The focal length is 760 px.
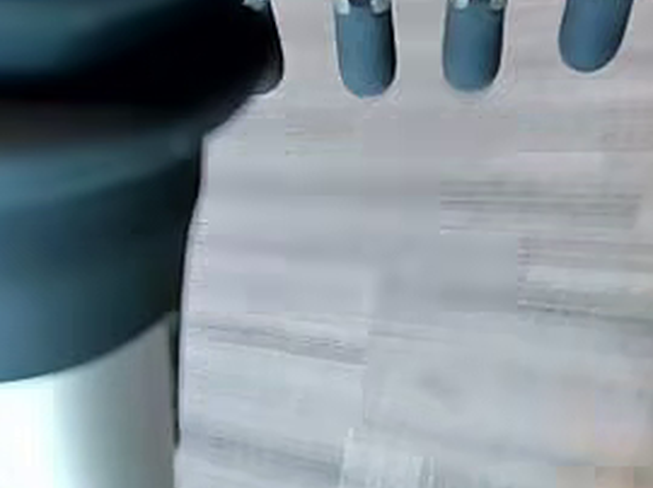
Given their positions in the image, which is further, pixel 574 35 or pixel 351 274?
pixel 351 274

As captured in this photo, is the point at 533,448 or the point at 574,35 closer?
the point at 574,35

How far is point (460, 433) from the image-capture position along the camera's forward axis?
0.648 m

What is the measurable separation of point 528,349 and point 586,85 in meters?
0.227

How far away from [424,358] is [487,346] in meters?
0.059

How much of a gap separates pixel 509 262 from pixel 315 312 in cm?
19.7

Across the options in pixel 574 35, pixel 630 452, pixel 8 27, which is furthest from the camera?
pixel 630 452

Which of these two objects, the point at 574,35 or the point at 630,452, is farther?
the point at 630,452

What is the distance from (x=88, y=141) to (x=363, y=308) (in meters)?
0.670

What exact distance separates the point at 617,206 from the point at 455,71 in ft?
1.486

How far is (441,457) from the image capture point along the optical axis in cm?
65.3

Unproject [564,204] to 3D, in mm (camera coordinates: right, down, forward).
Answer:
(198, -33, 633)

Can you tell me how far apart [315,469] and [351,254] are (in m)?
0.204

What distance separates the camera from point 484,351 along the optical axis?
2.123 feet

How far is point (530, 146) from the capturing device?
658mm

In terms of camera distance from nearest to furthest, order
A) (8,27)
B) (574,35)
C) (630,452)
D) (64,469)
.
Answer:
(8,27) < (64,469) < (574,35) < (630,452)

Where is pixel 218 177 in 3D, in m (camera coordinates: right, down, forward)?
(-0.119, -0.074, 0.840)

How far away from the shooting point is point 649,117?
612 mm

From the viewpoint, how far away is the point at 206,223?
837 millimetres

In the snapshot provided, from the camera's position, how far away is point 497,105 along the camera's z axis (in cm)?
68.3

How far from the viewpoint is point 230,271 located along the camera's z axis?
2.640 feet

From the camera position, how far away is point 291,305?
75.8 cm

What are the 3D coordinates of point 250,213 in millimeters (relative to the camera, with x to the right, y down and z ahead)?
(-81, -32, 808)
